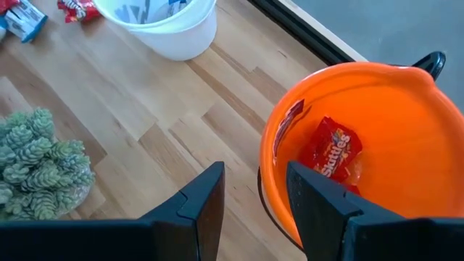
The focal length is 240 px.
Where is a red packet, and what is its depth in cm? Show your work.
Pixel: (330, 154)
Endpoints: (312, 138), (352, 161)
Size in the image = √((352 − 312)² + (161 − 138)²) = 46 px
True size ≈ 5.7 cm
Depth = focal length × true size / size in the image = 240 × 5.7 / 46 = 29.7 cm
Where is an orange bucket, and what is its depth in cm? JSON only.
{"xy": [365, 144], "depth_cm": 29.3}
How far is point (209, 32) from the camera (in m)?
0.33
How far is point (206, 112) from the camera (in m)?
0.35
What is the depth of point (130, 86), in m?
0.36
